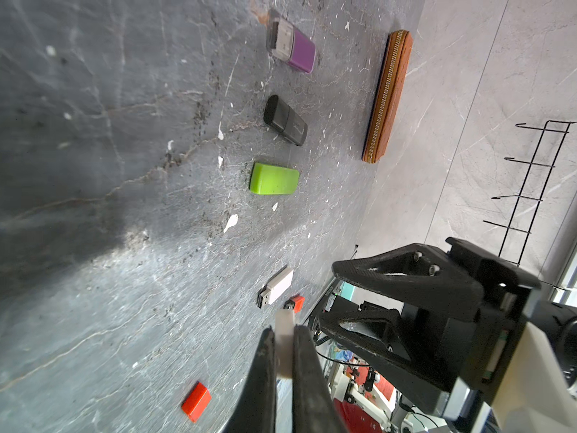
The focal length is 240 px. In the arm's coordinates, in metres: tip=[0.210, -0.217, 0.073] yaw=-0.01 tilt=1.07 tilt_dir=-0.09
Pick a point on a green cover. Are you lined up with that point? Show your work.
Green cover: at (273, 179)
Going straight down, the gripper lands at: (177, 283)
Offset right in the picture ≈ 0.075 m
Offset up in the picture ≈ 0.025 m
Picture right, in the arm's axes = (cos(yaw), sin(yaw)) = (cos(-0.01), sin(-0.01)) = (1.000, -0.010)
Picture up, in the arm's axes = (-sin(yaw), cos(yaw)) = (0.010, 1.000)
Move = offset right * picture right + offset up * picture up = 0.075 * (1.000, -0.010) + 0.025 * (0.010, 1.000) = (0.075, 0.024) m
Target = tip + move = (0.210, -0.217) + (0.075, 0.024) = (0.285, -0.193) m
Distance to move = sqrt(0.075^2 + 0.024^2) = 0.079 m
Lined up (within 0.02 m)? 0.079 >= 0.02, so no
